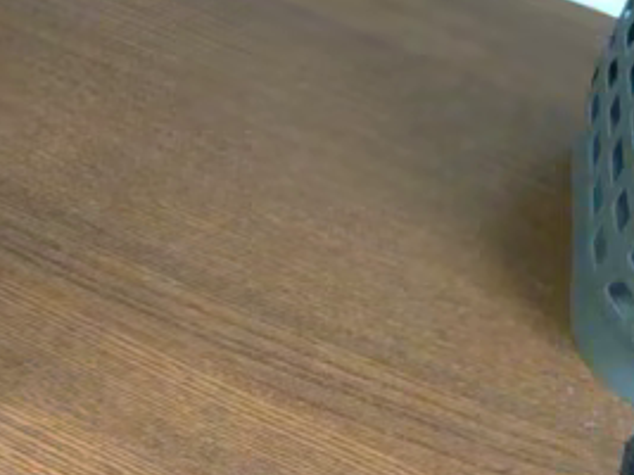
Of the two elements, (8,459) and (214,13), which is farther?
(214,13)

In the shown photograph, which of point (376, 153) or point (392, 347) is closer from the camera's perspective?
point (392, 347)

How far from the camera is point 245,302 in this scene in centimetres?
34.2

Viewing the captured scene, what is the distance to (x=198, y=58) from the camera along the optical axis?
440mm

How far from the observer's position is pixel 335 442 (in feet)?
1.023

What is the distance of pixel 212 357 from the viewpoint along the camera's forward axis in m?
0.320

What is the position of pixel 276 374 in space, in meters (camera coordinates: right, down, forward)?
(-0.018, 0.056, 0.323)

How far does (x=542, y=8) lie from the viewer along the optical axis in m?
0.578

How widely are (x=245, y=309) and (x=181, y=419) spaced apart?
59 millimetres

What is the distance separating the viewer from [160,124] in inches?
15.65

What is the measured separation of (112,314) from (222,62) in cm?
18.4

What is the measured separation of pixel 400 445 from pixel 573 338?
111 mm

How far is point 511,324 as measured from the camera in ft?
1.229

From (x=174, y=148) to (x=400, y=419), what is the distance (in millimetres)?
172

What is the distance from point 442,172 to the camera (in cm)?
43.0

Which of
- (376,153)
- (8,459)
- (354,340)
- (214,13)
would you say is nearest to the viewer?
(8,459)

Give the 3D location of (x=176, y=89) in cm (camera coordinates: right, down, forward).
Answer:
(-7.8, -8.2, 41.9)

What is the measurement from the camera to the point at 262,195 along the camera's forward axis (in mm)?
385

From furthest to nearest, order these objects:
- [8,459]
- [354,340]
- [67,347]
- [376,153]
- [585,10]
[585,10] → [376,153] → [354,340] → [67,347] → [8,459]

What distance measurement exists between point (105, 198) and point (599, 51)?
0.379 meters

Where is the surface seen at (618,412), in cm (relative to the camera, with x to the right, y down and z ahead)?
(13.2, 7.7, 35.9)

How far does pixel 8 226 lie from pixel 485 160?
10.32 inches
